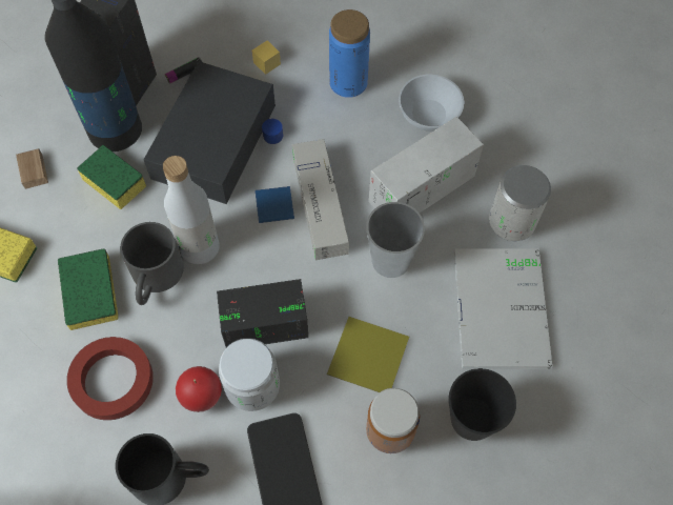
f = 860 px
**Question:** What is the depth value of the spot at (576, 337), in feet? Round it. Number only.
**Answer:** 4

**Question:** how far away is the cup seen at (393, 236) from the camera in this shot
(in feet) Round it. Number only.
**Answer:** 4

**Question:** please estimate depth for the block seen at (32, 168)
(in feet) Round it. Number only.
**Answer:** 4

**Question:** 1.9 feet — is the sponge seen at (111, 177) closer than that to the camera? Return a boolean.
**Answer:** false

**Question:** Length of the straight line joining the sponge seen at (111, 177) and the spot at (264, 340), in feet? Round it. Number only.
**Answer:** 1

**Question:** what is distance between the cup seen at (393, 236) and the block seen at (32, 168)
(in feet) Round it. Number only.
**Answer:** 2

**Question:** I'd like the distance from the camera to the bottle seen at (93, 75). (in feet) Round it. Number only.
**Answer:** 4

